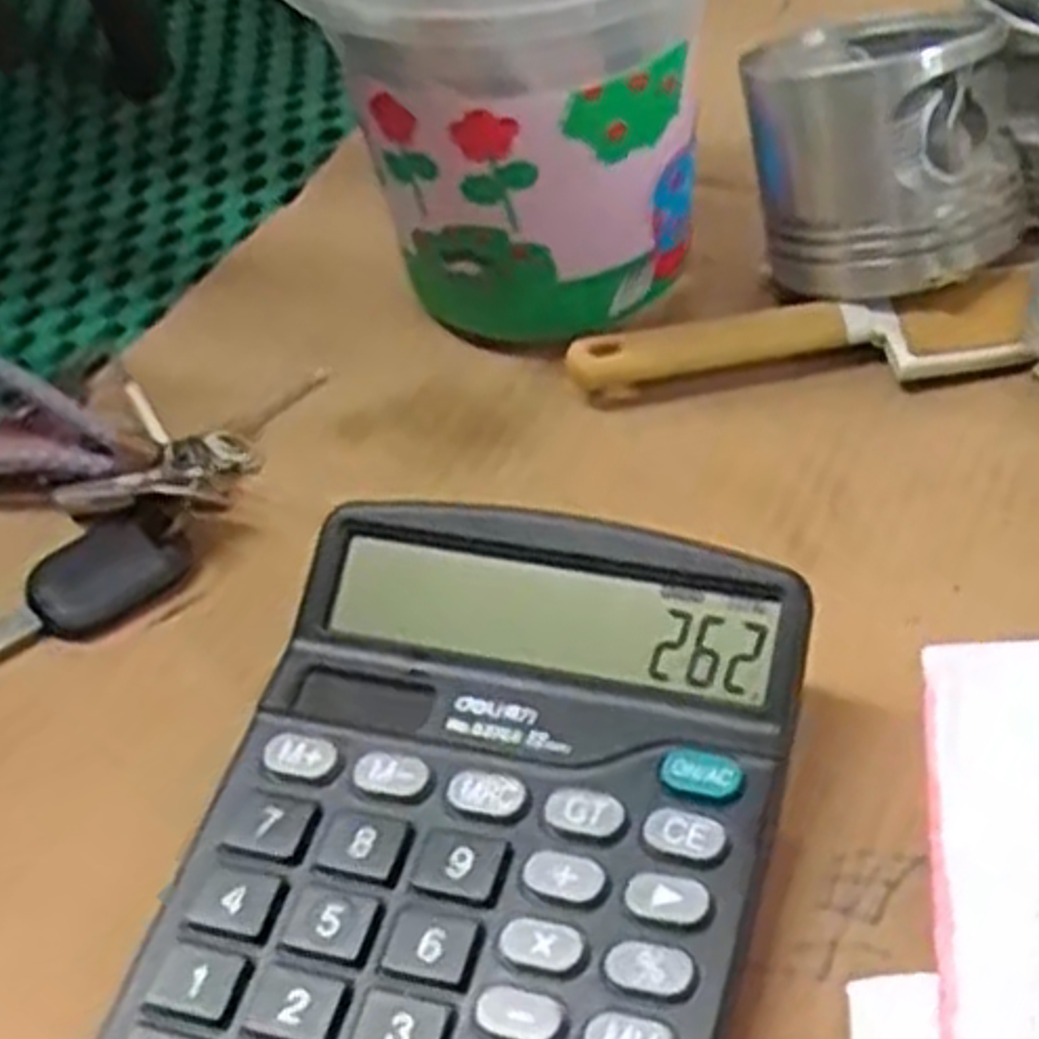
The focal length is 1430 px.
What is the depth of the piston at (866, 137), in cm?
44.4
